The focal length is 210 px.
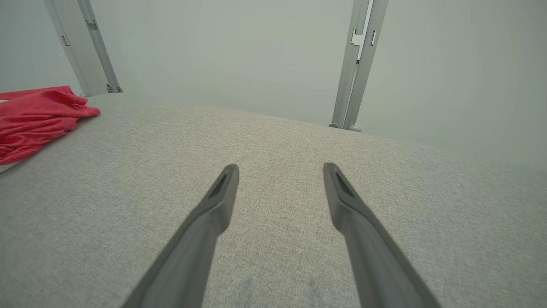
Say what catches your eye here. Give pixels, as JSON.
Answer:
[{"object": "garment", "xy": [34, 115]}]

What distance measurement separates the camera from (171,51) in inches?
29.90

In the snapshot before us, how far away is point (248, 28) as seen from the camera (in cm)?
61.7

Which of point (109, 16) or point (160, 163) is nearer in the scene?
point (160, 163)

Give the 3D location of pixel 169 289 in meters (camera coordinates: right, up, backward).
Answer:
(-0.025, -0.034, -0.051)

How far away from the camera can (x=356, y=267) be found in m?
0.069

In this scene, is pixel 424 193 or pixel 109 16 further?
pixel 109 16

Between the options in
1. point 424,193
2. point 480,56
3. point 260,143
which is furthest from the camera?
point 480,56

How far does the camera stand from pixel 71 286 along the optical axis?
6.12 inches

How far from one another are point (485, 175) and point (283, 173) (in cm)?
28.1

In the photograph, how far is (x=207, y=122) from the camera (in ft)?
1.221

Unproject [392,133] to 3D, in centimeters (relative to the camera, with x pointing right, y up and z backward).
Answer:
(36.6, 5.9, -63.0)

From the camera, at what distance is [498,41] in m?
0.430

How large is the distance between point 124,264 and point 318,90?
607mm

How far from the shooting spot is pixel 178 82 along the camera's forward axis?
82.0cm

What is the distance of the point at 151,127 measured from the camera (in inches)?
13.79

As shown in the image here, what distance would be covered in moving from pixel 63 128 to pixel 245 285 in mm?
380

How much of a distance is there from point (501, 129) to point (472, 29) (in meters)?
0.269
